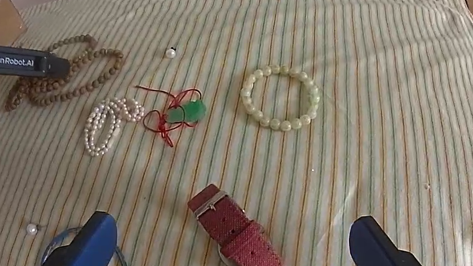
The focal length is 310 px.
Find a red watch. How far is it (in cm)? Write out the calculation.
Location: (236, 233)
Edges: (219, 248), (257, 222)
Size in pixels = √((257 − 219)² + (248 − 222)²) = 46 px
Actual size ≈ 2.1 cm
Depth = focal length × actual size / size in pixels = 310 × 2.1 / 46 = 14.2 cm
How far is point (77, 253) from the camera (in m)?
0.081
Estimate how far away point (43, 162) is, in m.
0.225
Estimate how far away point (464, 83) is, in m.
0.225
